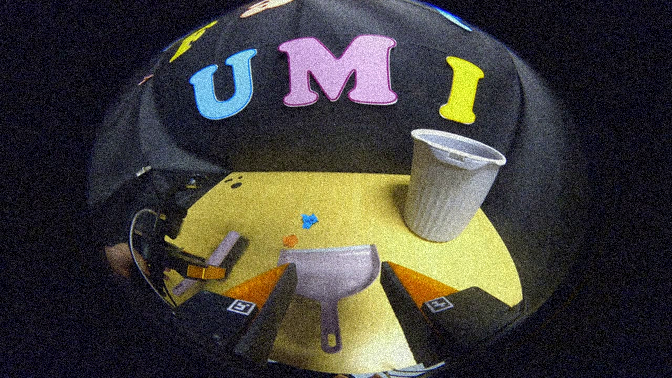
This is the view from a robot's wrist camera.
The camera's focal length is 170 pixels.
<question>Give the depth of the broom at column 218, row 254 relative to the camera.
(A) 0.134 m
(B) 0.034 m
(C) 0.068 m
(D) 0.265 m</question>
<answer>(D)</answer>
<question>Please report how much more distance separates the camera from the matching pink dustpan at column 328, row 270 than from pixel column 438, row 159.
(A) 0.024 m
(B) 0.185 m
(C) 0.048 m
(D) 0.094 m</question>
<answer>(C)</answer>
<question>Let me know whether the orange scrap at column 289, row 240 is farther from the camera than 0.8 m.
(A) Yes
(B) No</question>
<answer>(B)</answer>
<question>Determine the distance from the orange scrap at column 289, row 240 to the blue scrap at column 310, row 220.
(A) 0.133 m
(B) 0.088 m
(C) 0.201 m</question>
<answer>(B)</answer>
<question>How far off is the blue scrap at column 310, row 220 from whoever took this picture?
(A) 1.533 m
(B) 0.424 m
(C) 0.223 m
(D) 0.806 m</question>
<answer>(B)</answer>
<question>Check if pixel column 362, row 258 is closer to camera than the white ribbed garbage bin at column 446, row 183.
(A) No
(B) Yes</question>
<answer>(A)</answer>
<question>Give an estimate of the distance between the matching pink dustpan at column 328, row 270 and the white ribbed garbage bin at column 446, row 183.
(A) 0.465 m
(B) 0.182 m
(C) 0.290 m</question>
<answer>(C)</answer>
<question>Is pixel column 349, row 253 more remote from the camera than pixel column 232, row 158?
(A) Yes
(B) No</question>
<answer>(B)</answer>
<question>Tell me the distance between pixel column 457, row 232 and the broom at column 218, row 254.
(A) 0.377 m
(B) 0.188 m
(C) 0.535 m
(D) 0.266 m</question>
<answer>(C)</answer>
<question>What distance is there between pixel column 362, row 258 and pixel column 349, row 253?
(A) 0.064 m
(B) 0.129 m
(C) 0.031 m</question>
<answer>(C)</answer>
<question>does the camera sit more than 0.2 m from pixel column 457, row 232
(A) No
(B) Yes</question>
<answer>(B)</answer>
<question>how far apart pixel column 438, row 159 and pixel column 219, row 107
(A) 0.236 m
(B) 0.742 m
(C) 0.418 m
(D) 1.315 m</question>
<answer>(B)</answer>
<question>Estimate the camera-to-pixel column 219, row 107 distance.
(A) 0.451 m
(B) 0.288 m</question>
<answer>(A)</answer>
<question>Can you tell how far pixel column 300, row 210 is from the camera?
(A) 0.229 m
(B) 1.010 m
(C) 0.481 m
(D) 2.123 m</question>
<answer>(C)</answer>
